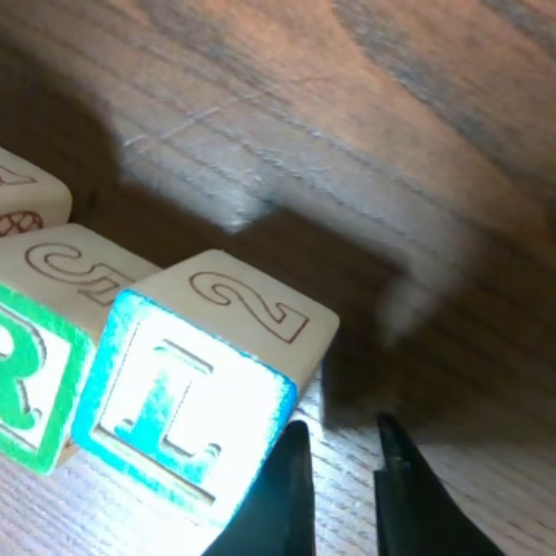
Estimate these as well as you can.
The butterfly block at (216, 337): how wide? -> 1.1 in
